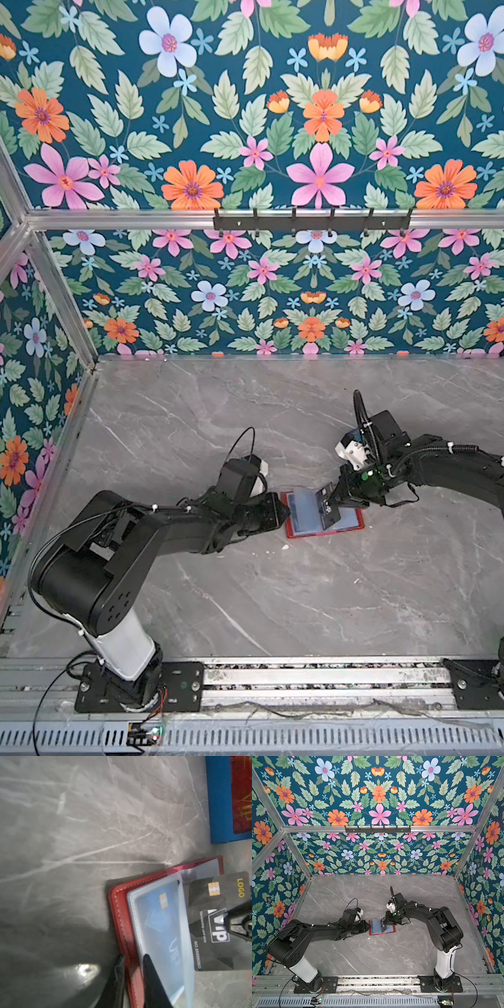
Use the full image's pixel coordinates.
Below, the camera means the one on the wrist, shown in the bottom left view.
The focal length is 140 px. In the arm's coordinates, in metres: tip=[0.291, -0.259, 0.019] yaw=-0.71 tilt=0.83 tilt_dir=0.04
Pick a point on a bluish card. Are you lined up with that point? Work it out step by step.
Bluish card: pixel (159, 919)
Where the gripper would land, going straight down: (135, 960)
Offset right in the picture ≈ 0.022 m
Offset up in the picture ≈ 0.022 m
Picture right, in the arm's axes = (cos(yaw), sin(yaw)) = (cos(-0.71), sin(-0.71)) = (0.758, -0.652)
Picture up, in the arm's axes = (-sin(yaw), cos(yaw)) = (0.652, 0.758)
Move = offset right * picture right + offset up * picture up = 0.022 * (0.758, -0.652) + 0.022 * (0.652, 0.758) = (0.031, 0.002) m
New position = tip + move = (0.291, -0.259) + (0.031, 0.002) = (0.322, -0.257) m
Length of the move = sqrt(0.031^2 + 0.002^2) = 0.031 m
Lined up (within 0.02 m)? 0.031 >= 0.02, so no
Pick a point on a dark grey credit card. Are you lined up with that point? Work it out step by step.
Dark grey credit card: pixel (214, 924)
Where the gripper would land, going straight down: (135, 960)
Offset right in the picture ≈ 0.075 m
Offset up in the picture ≈ 0.014 m
Picture right, in the arm's axes = (cos(yaw), sin(yaw)) = (cos(-0.71), sin(-0.71)) = (0.758, -0.652)
Picture up, in the arm's axes = (-sin(yaw), cos(yaw)) = (0.652, 0.758)
Move = offset right * picture right + offset up * picture up = 0.075 * (0.758, -0.652) + 0.014 * (0.652, 0.758) = (0.066, -0.038) m
New position = tip + move = (0.291, -0.259) + (0.066, -0.038) = (0.357, -0.297) m
Length of the move = sqrt(0.066^2 + (-0.038)^2) = 0.076 m
Lined up (within 0.02 m)? 0.076 >= 0.02, so no
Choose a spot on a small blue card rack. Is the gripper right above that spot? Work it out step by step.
Small blue card rack: pixel (219, 796)
Where the gripper would land, going straight down: (135, 960)
Offset right in the picture ≈ 0.116 m
Offset up in the picture ≈ 0.146 m
Picture right, in the arm's axes = (cos(yaw), sin(yaw)) = (cos(-0.71), sin(-0.71)) = (0.758, -0.652)
Picture up, in the arm's axes = (-sin(yaw), cos(yaw)) = (0.652, 0.758)
Move = offset right * picture right + offset up * picture up = 0.116 * (0.758, -0.652) + 0.146 * (0.652, 0.758) = (0.183, 0.035) m
New position = tip + move = (0.291, -0.259) + (0.183, 0.035) = (0.474, -0.224) m
Length of the move = sqrt(0.183^2 + 0.035^2) = 0.186 m
Lined up (within 0.02 m)? 0.186 >= 0.02, so no
